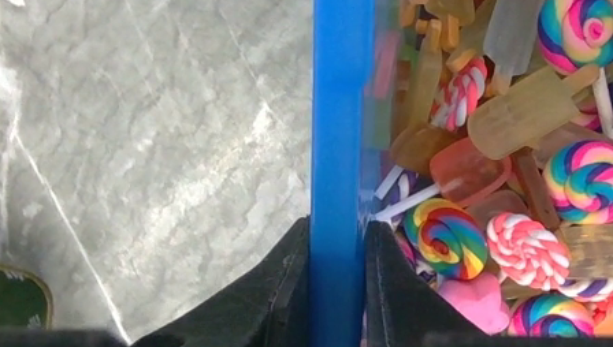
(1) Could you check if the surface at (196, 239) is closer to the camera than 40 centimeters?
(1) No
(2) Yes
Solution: 2
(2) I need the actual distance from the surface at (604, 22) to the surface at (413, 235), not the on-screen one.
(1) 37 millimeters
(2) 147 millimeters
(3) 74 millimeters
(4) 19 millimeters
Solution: 3
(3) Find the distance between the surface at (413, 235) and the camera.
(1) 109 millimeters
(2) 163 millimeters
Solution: 2
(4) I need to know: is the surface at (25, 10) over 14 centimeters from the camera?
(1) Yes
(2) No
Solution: 1
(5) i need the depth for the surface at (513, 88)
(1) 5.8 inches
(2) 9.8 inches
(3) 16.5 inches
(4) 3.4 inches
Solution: 1
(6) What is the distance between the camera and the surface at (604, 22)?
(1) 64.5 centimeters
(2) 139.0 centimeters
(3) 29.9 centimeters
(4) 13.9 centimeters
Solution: 4
